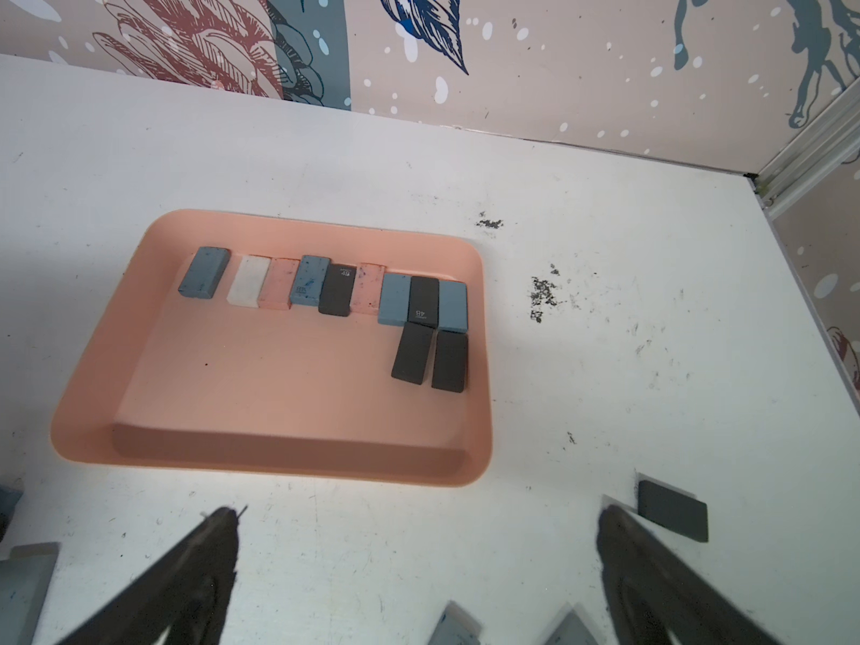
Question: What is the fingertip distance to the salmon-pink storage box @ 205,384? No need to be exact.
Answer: Roughly 24 cm

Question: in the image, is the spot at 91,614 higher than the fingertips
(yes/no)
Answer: No

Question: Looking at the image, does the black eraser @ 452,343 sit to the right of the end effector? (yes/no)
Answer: Yes

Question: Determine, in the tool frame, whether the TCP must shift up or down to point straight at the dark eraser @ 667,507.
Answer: Down

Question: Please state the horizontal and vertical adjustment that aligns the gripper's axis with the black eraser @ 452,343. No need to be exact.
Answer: Right: 3 cm / down: 6 cm

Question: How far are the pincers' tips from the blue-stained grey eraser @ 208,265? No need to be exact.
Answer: Roughly 29 cm

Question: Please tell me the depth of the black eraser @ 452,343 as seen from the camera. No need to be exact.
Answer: Roughly 30 cm

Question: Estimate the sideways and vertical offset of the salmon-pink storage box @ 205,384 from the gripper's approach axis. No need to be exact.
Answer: Left: 16 cm / down: 7 cm

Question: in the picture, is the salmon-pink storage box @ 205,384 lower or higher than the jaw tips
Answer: Higher

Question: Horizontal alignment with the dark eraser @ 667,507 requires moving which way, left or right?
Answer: Right

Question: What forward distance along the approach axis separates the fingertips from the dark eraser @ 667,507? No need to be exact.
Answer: Roughly 11 cm

